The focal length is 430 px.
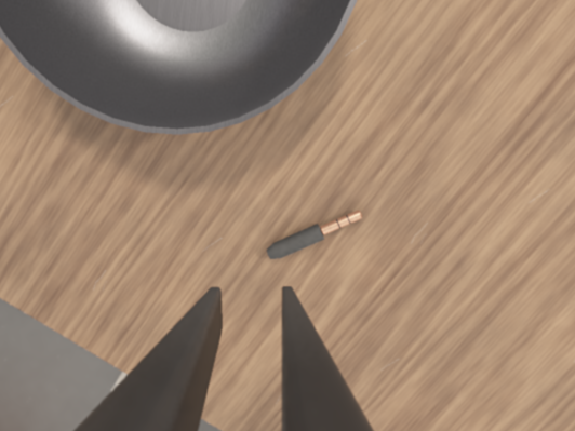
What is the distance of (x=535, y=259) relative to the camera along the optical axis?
0.314m

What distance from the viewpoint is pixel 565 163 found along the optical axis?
0.296 m

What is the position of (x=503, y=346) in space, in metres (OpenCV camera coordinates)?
(0.164, 0.100, 0.333)

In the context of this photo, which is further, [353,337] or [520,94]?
[353,337]

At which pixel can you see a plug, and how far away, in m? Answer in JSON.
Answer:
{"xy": [308, 237], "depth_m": 0.296}

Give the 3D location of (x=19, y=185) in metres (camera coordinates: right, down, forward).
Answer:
(-0.183, -0.021, 0.297)

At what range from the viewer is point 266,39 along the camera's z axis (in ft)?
0.859

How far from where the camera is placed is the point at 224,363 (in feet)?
1.097

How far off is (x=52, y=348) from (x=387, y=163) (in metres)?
1.158

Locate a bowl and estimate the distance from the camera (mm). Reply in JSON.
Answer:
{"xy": [169, 23], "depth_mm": 267}

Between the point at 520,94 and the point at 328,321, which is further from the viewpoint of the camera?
the point at 328,321

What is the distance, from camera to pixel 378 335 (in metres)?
0.329

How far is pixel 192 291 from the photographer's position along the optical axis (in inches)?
12.54

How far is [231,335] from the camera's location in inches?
12.92

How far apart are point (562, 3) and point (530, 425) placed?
31.3cm

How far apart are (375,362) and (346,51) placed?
0.749ft

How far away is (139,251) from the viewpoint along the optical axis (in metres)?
0.310

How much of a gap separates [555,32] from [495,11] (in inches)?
1.64
